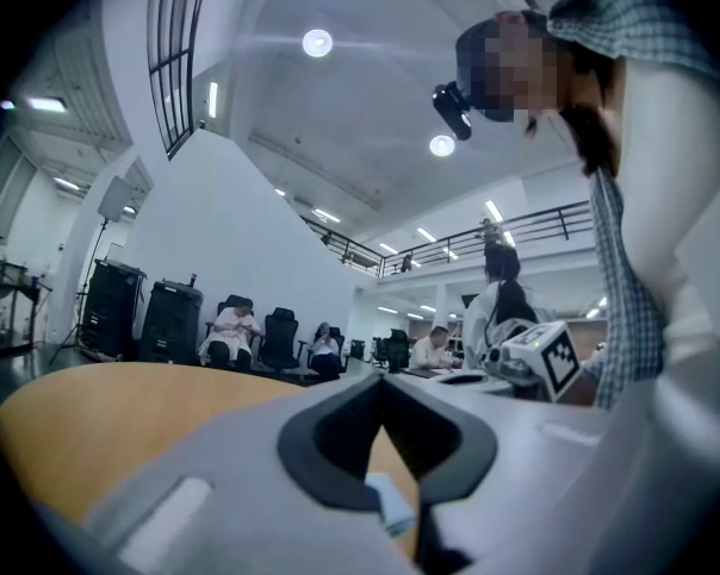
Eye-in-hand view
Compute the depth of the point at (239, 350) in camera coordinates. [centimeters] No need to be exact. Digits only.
172
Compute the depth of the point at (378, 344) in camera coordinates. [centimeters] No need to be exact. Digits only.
543
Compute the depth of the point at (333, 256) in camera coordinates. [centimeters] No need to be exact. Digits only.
330
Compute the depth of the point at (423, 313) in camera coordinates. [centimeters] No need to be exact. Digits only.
571
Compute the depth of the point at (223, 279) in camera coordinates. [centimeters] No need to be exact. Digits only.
212
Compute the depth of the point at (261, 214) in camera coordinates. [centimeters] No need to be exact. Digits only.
251
